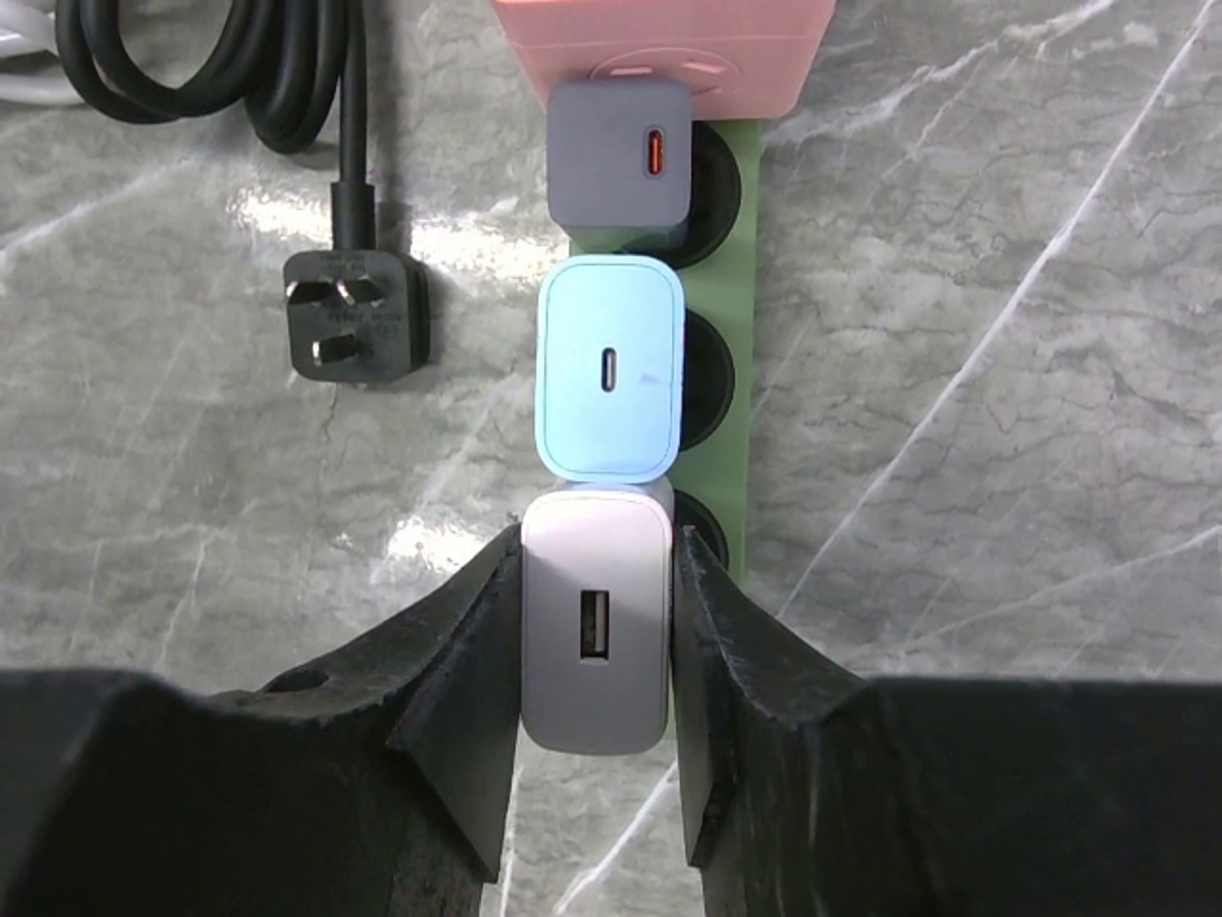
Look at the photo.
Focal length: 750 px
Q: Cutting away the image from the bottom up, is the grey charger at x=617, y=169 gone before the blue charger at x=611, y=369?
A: No.
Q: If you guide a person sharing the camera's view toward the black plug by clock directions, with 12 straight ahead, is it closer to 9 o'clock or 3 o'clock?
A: 9 o'clock.
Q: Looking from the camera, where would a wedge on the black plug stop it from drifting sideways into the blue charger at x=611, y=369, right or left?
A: Right.
